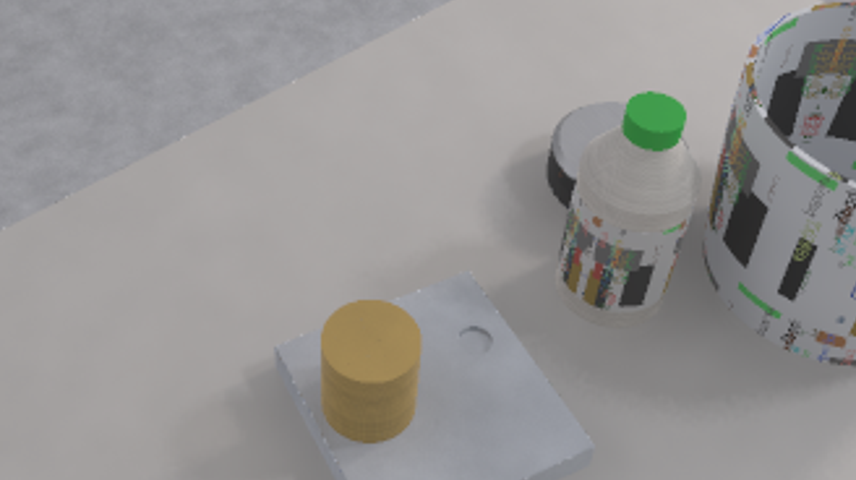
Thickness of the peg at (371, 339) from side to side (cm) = 5
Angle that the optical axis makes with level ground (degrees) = 49
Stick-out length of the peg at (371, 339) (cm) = 5
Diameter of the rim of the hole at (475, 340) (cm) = 2
